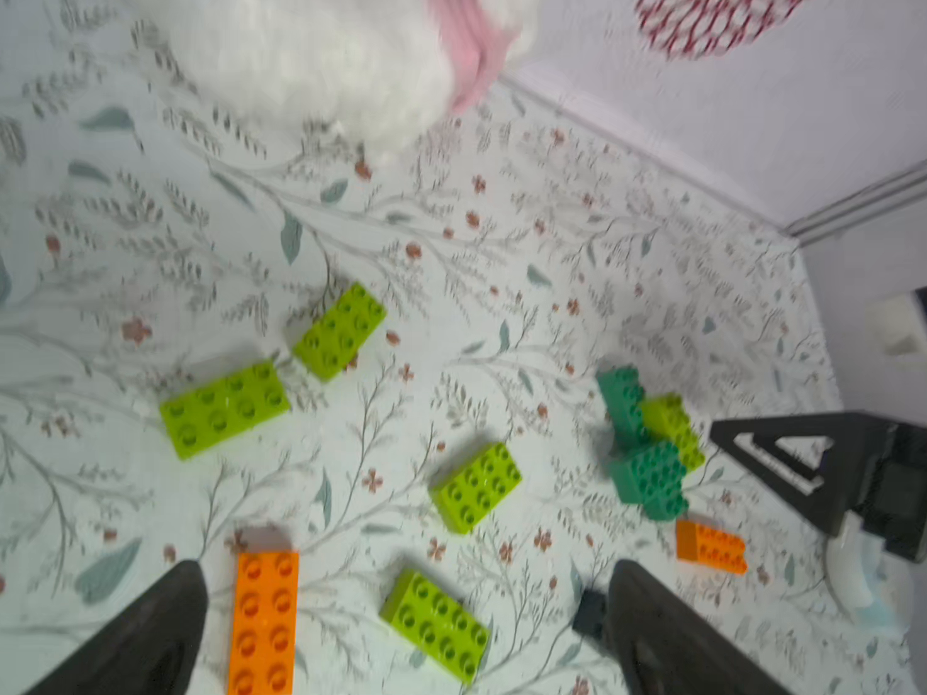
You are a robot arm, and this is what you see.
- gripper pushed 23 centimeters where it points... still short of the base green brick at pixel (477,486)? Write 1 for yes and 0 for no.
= 0
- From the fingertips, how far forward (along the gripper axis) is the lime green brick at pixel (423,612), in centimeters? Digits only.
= 9.7
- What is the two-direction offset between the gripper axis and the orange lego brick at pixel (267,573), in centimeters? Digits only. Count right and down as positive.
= (-7.7, +11.7)
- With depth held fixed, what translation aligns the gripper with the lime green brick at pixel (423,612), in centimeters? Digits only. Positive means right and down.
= (+0.7, +16.4)
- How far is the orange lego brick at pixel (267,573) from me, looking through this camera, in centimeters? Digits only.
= 22.6
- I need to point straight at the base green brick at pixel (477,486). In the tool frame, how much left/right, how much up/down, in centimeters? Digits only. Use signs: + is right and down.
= (+4.5, +12.7)
